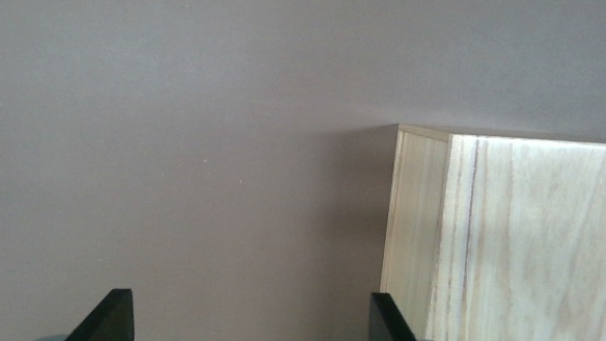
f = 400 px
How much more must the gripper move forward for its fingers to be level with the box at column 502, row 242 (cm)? 28.6 centimeters
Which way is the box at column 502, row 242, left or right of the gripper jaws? Right
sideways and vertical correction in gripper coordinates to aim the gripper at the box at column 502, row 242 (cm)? 26.6 centimeters to the right / 5.3 centimeters down
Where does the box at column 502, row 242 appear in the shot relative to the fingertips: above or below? Above
